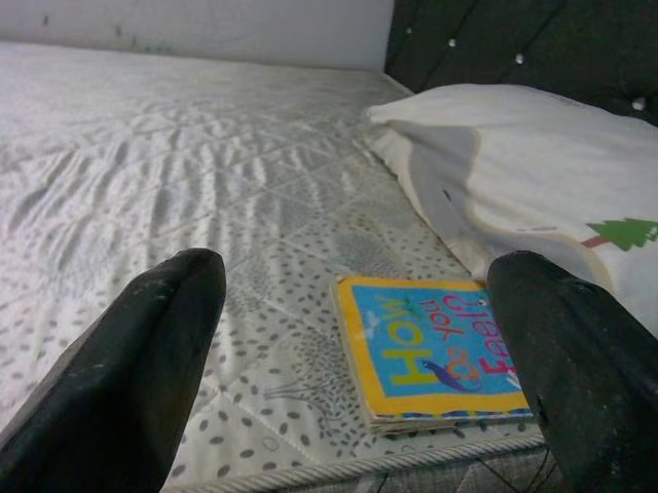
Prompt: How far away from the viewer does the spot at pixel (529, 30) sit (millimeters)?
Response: That's 785mm.

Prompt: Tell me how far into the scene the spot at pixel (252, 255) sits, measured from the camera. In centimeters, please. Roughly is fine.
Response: Close to 46cm.

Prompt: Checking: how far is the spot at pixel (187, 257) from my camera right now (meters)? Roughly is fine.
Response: It's 0.09m away.

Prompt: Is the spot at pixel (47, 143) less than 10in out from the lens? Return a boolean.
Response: False

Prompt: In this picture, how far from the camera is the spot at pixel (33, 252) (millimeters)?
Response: The spot at pixel (33, 252) sits about 418mm away.

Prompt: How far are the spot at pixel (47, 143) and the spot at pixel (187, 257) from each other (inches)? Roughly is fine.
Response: Around 28in, point to point.

